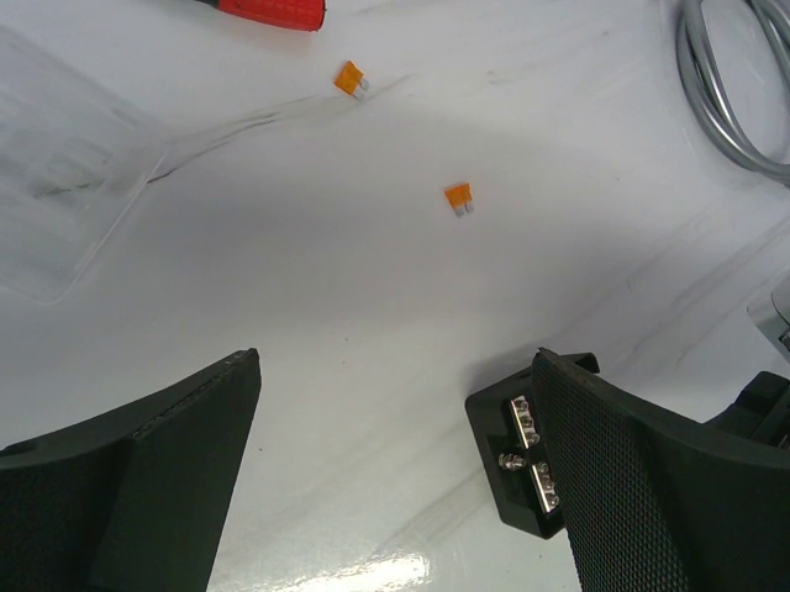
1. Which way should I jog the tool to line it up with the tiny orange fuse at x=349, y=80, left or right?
Left, judging by the image.
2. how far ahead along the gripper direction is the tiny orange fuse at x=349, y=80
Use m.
0.205 m forward.
